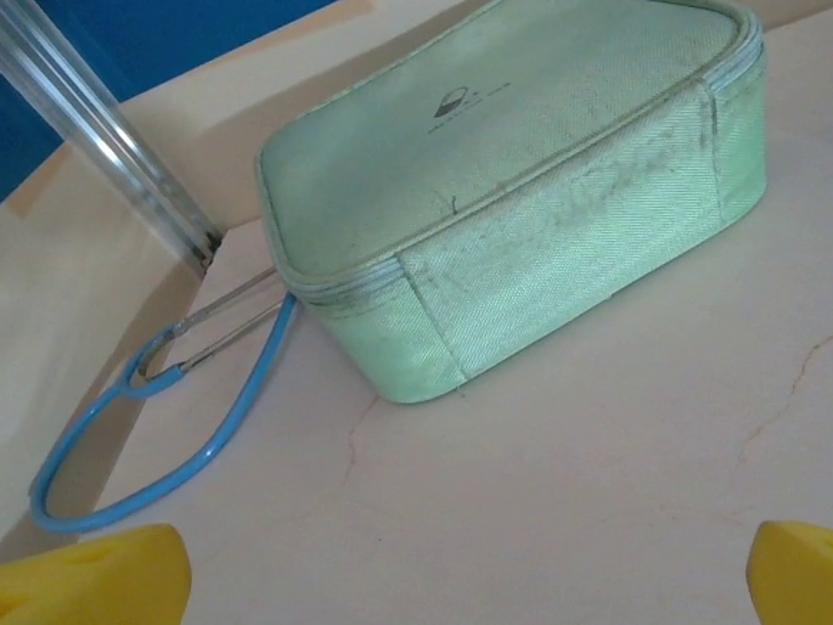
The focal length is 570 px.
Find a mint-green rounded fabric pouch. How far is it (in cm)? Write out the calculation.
Pixel: (513, 187)
Opposite edges: (299, 299), (758, 25)
Size in pixels = sqrt((758 - 299)^2 + (299 - 25)^2) = 535 px
True size ≈ 24.1 cm
Distance from the camera = focal length * true size / size in pixels = 570 * 24.1 / 535 = 25.7 cm
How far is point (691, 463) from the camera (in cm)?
22.3
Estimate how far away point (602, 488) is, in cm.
23.1
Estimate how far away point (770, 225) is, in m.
0.290
